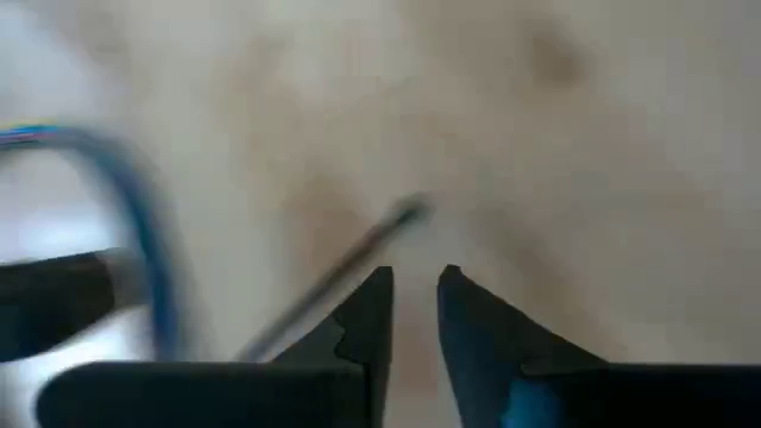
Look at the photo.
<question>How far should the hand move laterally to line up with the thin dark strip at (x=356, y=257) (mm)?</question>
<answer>left 21 millimetres</answer>
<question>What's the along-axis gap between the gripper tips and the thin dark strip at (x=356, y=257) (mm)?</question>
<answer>35 millimetres</answer>
